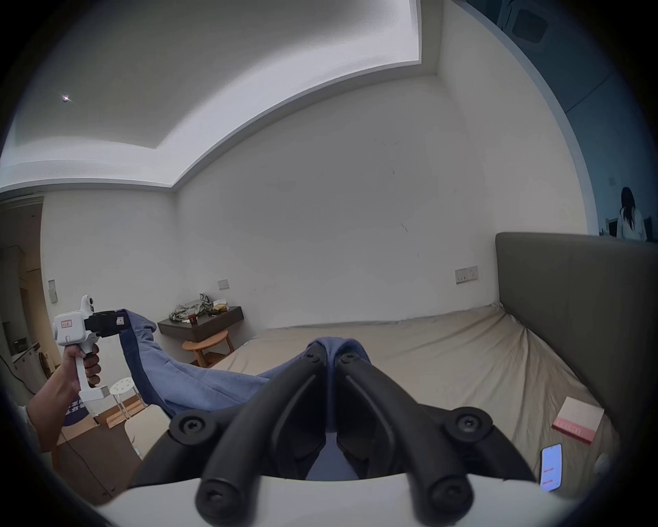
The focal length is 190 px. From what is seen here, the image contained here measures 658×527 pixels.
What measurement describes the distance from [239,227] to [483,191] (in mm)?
2031

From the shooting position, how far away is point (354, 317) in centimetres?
145.3

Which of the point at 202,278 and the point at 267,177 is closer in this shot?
the point at 267,177

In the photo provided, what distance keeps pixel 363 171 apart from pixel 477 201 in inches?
32.93

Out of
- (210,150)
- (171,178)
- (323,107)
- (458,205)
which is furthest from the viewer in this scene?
(171,178)

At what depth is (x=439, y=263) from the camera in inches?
46.82

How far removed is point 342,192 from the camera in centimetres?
134.6

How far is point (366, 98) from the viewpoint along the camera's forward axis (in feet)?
3.811

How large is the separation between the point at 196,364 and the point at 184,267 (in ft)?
4.185

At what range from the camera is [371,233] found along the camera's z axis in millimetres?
1321

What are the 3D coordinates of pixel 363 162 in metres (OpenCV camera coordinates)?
(0.247, -0.723, 1.264)

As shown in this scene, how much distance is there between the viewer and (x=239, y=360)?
1162 mm

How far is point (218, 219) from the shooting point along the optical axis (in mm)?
1786

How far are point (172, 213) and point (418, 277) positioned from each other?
9.504 feet

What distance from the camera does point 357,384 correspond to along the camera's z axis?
7.0 cm

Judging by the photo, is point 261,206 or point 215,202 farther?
point 215,202

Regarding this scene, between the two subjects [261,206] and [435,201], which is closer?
[435,201]

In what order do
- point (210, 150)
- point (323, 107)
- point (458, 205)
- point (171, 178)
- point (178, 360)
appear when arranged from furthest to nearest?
point (171, 178) → point (178, 360) → point (210, 150) → point (323, 107) → point (458, 205)

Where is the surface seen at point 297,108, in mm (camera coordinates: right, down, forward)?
(-266, -1332, 1317)

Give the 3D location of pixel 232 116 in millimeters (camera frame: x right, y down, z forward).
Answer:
(-1023, -1568, 1521)

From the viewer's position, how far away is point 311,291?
1543 millimetres

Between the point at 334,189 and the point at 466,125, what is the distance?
115.2 cm

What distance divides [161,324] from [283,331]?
147.0 cm
